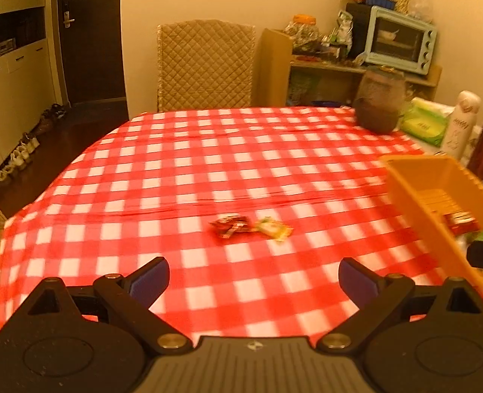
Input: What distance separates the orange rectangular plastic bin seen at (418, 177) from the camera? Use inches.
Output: 17 inches
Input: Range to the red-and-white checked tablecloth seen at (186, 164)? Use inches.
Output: 19 inches
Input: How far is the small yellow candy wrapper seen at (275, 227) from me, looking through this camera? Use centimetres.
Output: 37 centimetres
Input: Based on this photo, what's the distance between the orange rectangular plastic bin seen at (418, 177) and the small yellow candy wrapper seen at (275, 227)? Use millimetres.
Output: 299 millimetres
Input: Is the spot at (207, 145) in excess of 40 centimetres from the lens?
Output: yep
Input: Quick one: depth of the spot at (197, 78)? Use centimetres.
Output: 115 centimetres
